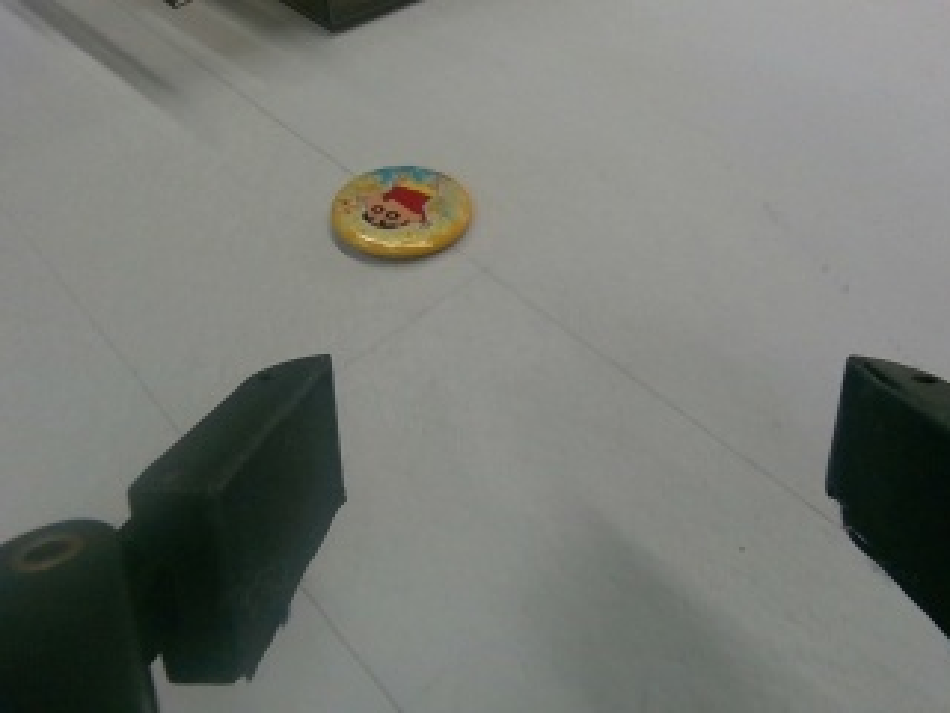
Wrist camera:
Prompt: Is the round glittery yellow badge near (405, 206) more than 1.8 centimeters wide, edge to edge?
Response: Yes.

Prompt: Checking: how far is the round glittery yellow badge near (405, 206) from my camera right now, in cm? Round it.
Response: 20 centimeters from the camera.

